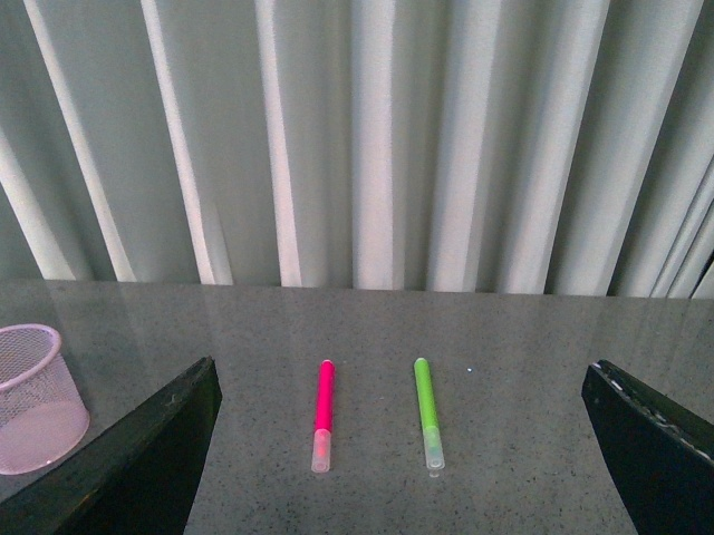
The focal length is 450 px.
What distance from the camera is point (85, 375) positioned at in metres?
0.498

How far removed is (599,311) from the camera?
0.610 m

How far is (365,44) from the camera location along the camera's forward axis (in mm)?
497

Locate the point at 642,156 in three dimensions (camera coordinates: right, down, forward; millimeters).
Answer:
(344, -141, 533)

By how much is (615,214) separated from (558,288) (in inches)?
5.38

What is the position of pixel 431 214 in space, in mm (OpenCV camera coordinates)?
(105, -83, 633)

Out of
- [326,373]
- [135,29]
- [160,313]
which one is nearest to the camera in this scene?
[326,373]

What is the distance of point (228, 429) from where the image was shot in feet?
1.404

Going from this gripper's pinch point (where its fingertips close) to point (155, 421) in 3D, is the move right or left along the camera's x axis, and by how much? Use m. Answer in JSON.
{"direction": "left", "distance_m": 0.043}

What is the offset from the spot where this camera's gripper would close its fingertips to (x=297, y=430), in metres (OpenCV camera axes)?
(-0.066, 0.129, 0.325)

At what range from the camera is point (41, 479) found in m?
0.065

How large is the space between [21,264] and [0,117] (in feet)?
0.865

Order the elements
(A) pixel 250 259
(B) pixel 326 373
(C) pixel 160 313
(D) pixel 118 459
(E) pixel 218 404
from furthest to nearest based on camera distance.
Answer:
(A) pixel 250 259 → (C) pixel 160 313 → (B) pixel 326 373 → (E) pixel 218 404 → (D) pixel 118 459

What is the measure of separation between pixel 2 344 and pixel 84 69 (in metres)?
0.330

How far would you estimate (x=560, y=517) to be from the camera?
347 millimetres

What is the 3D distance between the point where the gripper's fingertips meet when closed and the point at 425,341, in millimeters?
460

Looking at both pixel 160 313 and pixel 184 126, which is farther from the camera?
pixel 160 313

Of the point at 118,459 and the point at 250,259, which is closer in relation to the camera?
the point at 118,459

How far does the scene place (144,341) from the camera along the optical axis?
1.816 feet

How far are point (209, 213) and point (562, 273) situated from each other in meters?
0.514

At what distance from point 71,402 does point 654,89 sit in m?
0.685

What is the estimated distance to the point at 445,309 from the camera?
619 millimetres

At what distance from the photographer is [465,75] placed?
50.5cm

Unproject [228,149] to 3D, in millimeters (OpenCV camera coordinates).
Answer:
(-174, -166, 598)

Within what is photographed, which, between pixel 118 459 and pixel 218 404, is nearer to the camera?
pixel 118 459

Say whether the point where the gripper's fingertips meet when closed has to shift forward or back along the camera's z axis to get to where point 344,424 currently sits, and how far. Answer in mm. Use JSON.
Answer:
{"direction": "forward", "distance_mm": 332}

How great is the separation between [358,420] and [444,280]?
0.292m
